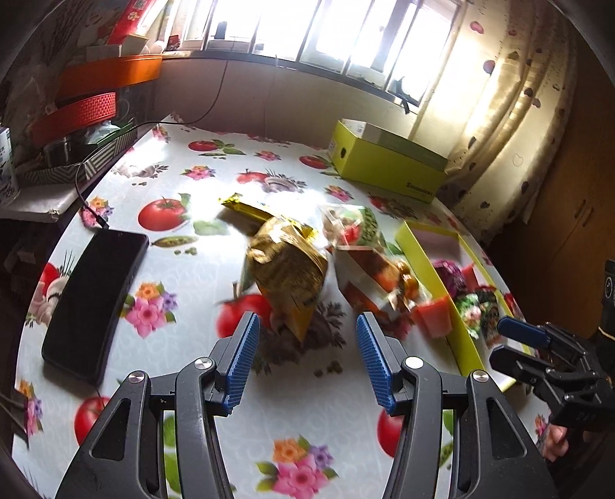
Input: Q: distance between the bench near (338, 438) and pixel (213, 139), in cm?
Output: Estimated: 56.5 centimetres.
Input: How much is the distance from the gold crinkled packet near (286, 269) to pixel (258, 196), in cm?
Output: 19.1 centimetres
Input: Give the depth of the bench near (338, 438) relative to the camera. Measure in cm.
Output: Somewhere near 14.1 centimetres.
Input: I need to know: is the gold crinkled packet near (286, 269) over 8 centimetres from the camera? Reply YES or NO.
Output: YES
Input: Compare the depth of pixel (213, 139) and pixel (357, 275). Which is farther?
Output: That's pixel (213, 139).
Input: distance camera pixel (362, 78)
Measure in cm.
Output: Around 56.0 centimetres.
Input: From the camera, how far is pixel (334, 111), in cm?
Output: Estimated at 60.3 centimetres.
Input: Does pixel (258, 196) lie beyond 20 centimetres of the camera? Reply YES or NO.
Output: YES
